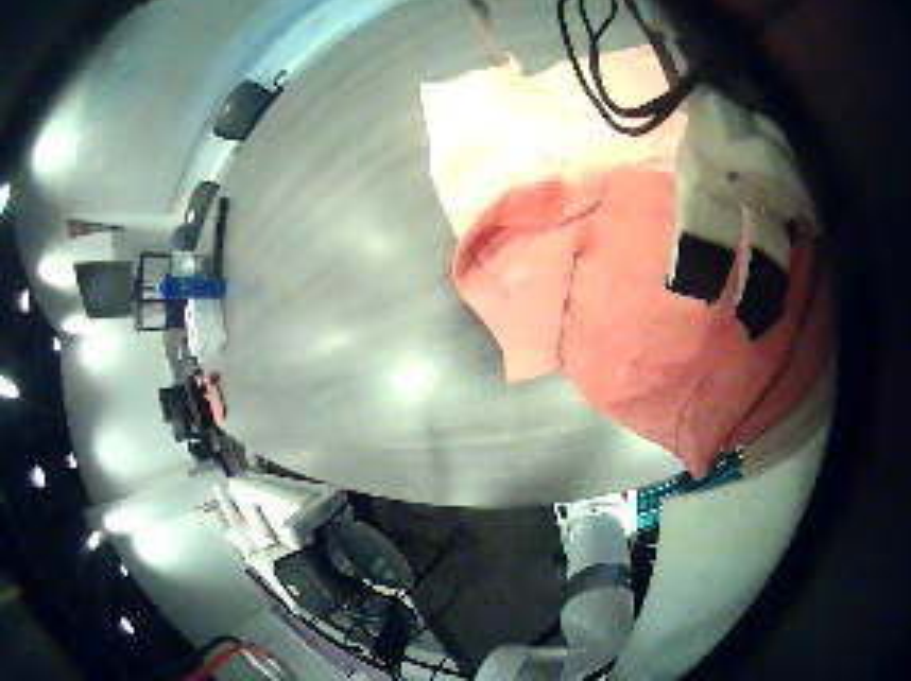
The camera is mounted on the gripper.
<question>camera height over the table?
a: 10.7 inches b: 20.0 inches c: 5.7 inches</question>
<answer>a: 10.7 inches</answer>
